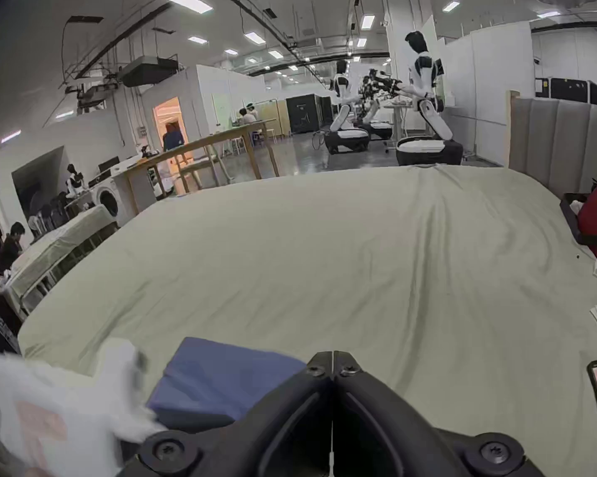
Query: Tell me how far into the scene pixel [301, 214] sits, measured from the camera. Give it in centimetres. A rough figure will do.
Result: 67 cm
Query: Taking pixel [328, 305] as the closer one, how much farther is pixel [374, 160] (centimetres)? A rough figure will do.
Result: 264 cm
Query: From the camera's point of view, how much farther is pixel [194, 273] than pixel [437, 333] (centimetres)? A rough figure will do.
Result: 26 cm
